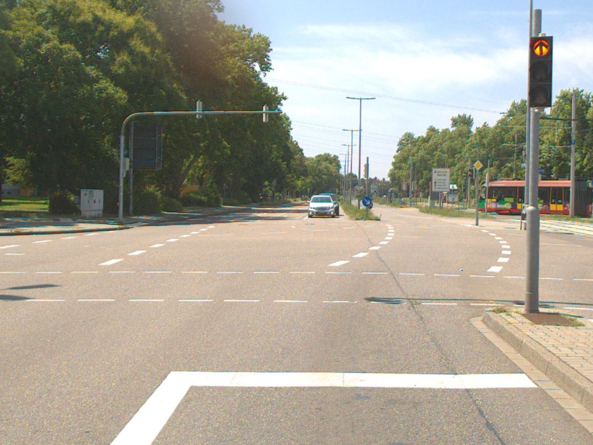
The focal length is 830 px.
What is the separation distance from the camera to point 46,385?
6799mm

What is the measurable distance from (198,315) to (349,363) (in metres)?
3.45

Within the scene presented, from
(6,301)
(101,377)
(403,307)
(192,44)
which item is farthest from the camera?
(192,44)

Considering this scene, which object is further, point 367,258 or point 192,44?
point 192,44

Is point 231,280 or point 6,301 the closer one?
point 6,301

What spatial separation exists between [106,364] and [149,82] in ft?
130

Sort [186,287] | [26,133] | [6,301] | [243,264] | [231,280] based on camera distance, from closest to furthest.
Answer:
1. [6,301]
2. [186,287]
3. [231,280]
4. [243,264]
5. [26,133]

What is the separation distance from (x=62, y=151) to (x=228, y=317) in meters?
37.3

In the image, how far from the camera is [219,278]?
15013mm

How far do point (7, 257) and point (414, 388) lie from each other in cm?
1584

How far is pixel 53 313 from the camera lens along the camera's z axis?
10803mm

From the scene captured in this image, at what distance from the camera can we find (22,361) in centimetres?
785

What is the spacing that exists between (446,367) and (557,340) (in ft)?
4.32

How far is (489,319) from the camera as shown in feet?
32.7

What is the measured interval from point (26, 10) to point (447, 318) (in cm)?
4128

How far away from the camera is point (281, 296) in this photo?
1246 cm

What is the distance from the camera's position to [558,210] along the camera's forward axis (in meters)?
75.9

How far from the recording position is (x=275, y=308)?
11.2m

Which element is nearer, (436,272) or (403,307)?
(403,307)

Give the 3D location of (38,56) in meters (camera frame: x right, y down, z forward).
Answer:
(-13.13, -8.09, 43.39)

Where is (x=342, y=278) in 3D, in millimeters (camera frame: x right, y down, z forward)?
(829, 965, 15083)

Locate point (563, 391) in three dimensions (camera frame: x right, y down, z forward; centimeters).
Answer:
(211, 127, 646)

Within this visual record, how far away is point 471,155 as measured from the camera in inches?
1817
